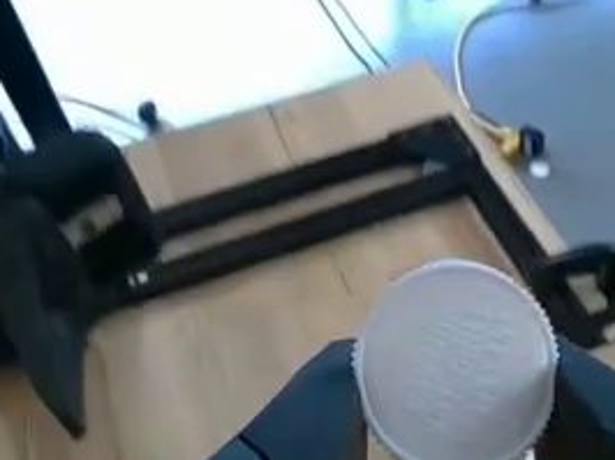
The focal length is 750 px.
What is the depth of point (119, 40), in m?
2.219
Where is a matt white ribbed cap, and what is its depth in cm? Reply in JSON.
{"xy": [454, 343], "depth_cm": 9.3}
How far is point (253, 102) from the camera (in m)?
2.021
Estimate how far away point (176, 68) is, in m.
2.125
